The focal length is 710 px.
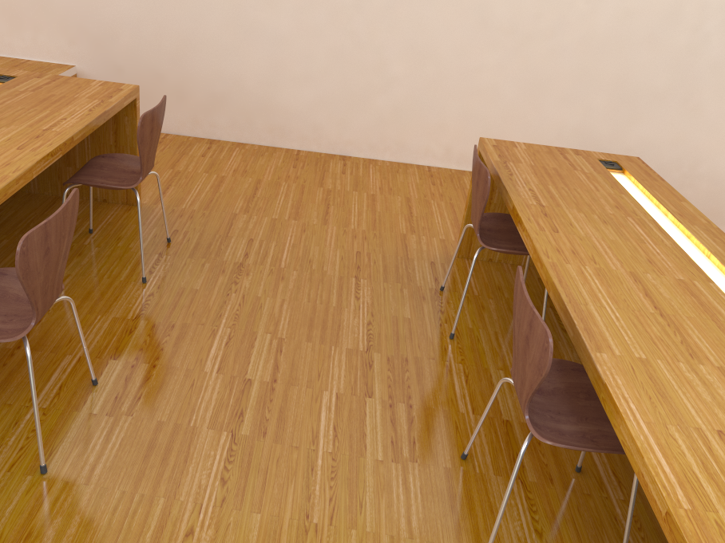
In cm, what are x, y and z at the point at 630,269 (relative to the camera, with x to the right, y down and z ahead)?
(81, -1, 215)

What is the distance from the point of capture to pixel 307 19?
14.5ft

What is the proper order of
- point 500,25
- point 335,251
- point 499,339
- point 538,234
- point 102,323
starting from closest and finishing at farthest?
point 538,234 < point 102,323 < point 499,339 < point 335,251 < point 500,25

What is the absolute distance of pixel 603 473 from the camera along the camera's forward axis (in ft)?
7.28

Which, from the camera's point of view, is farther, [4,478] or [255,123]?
[255,123]

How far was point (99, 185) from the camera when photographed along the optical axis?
8.97ft

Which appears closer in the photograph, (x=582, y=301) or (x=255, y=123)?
(x=582, y=301)

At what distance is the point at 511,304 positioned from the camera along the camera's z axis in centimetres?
317

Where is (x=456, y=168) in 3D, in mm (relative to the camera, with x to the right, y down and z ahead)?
(639, -702, 4853)

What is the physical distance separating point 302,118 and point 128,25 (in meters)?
1.22

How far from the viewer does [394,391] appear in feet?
8.08

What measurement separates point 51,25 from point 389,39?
2.13 meters

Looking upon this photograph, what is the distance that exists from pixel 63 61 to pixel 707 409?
435 cm

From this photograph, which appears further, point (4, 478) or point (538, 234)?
point (538, 234)

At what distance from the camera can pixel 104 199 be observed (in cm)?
359

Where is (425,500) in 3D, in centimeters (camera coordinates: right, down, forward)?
(18, 65, 201)

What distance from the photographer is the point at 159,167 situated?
4.14 meters

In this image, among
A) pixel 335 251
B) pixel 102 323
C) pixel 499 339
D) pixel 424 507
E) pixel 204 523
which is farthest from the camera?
pixel 335 251

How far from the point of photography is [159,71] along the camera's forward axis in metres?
4.57

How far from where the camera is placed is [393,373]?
2.56 metres

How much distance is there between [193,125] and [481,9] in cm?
199

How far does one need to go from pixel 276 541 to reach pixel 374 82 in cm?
340

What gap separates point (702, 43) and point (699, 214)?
91.0 inches
